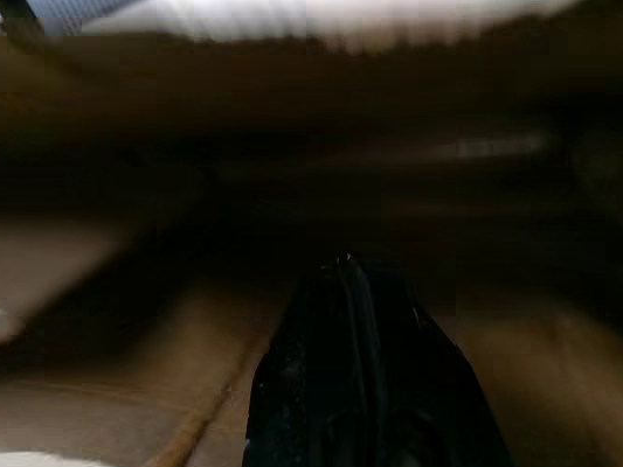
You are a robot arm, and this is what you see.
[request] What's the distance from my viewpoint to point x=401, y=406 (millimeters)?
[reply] That's 61 mm.
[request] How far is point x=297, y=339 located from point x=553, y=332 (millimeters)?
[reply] The distance is about 65 mm.
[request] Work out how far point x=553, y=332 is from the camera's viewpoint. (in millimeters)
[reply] 103 mm from the camera.
